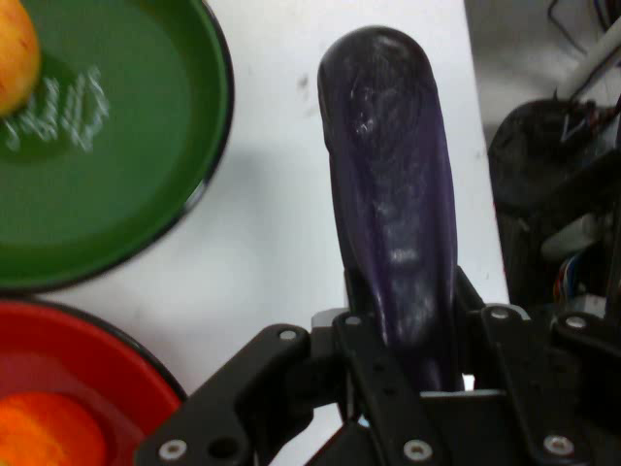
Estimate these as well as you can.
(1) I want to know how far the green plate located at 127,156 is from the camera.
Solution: About 34.6 centimetres
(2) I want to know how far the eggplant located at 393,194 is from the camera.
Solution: About 17.6 centimetres
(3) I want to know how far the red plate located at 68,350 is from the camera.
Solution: About 29.2 centimetres
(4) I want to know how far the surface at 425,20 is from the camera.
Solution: About 38.0 centimetres
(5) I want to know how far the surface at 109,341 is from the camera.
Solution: About 27.4 centimetres
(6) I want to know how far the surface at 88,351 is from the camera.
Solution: About 28.8 centimetres
